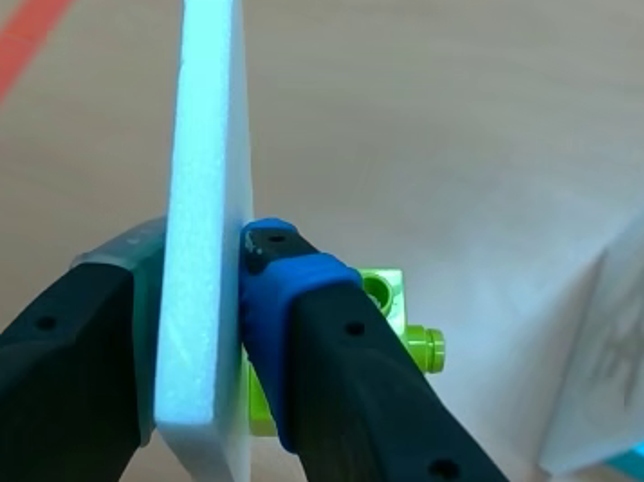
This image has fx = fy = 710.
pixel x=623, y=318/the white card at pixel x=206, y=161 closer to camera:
the white card at pixel x=206, y=161
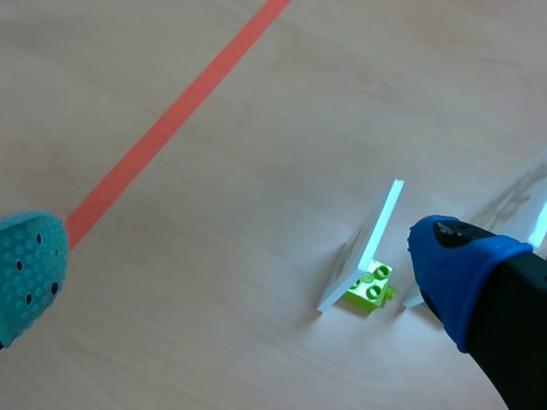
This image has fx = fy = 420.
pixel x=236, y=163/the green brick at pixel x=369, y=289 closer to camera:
the green brick at pixel x=369, y=289
